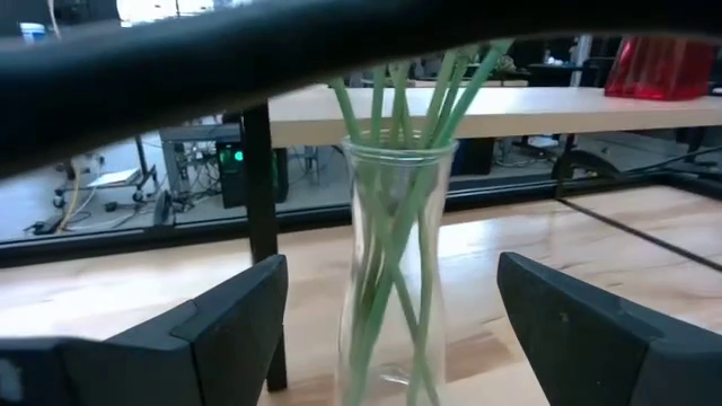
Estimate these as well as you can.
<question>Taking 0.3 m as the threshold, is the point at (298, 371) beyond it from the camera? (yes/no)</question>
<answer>No.</answer>
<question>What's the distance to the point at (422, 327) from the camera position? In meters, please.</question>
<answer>About 0.163 m.</answer>
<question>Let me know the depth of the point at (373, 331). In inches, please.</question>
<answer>About 6.5 in.</answer>
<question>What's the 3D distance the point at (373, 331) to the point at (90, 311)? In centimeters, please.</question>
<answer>About 23.0 cm.</answer>
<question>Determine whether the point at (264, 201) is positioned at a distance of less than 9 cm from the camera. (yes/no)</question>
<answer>No.</answer>
